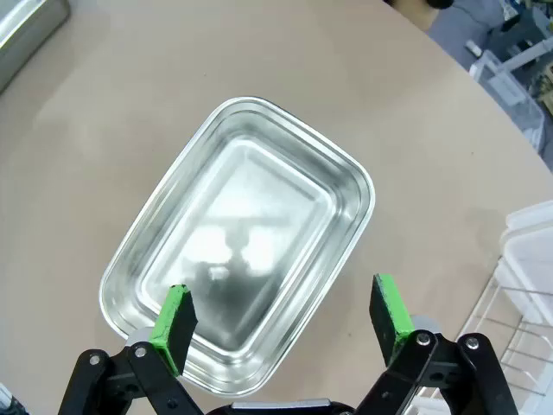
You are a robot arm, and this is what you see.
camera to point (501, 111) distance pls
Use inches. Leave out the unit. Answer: 11.9
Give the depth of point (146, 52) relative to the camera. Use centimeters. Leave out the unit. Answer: 25.0
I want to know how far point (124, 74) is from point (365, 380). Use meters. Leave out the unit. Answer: 0.356
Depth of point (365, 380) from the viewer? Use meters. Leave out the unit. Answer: 0.253
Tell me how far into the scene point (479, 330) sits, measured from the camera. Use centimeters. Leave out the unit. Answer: 27.3
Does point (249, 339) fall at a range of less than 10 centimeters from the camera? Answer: no
